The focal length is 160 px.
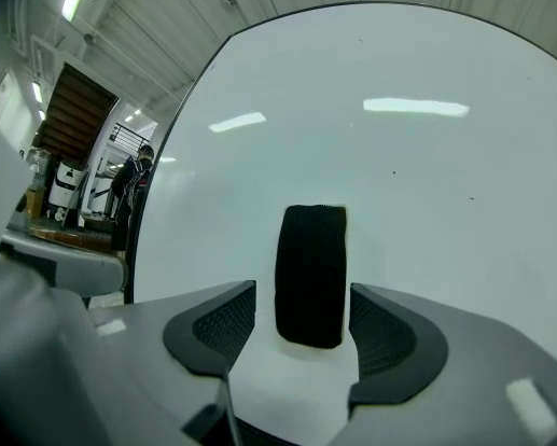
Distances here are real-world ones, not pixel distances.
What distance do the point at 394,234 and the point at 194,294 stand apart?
5.32 inches

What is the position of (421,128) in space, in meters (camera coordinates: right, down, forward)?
(0.128, -0.085, 0.099)

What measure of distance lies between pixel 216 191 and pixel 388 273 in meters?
0.199

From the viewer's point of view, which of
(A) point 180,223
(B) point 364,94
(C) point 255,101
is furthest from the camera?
(A) point 180,223

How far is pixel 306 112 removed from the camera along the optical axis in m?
0.154

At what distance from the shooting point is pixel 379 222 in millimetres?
112

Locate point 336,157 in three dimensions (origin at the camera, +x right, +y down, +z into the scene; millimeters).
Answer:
(52, -59, 134)

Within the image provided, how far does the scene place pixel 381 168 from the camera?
0.115 m

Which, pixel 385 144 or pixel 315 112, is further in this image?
pixel 315 112

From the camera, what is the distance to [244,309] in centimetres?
8.4

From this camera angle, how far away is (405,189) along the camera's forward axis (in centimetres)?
10.5

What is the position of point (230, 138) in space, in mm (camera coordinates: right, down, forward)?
(-68, -111, 201)

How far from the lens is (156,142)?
2.454 meters

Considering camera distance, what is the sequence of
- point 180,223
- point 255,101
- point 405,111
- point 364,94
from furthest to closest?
point 180,223, point 255,101, point 364,94, point 405,111

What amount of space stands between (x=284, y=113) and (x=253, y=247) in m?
0.154

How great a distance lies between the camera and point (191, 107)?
281 mm

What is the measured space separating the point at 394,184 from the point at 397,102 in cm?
9.2

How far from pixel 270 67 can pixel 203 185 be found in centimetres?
21.4

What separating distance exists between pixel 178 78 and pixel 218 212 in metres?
2.749

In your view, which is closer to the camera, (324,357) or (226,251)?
(324,357)

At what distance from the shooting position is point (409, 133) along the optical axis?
0.104 meters

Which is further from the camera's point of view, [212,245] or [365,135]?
[212,245]

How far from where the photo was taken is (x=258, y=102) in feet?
0.625
